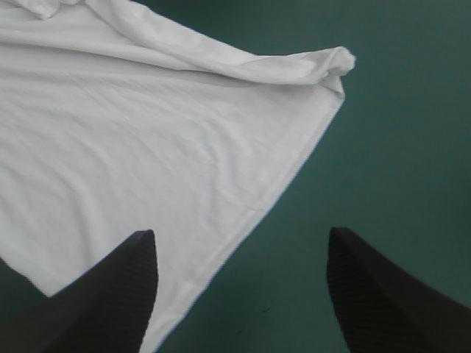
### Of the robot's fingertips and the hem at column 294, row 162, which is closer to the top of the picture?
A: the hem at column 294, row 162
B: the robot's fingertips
A

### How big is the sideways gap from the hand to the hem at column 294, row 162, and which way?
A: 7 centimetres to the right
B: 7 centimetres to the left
A

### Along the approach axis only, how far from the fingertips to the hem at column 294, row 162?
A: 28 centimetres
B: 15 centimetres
A

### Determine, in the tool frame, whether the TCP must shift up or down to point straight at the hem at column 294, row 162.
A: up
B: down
B

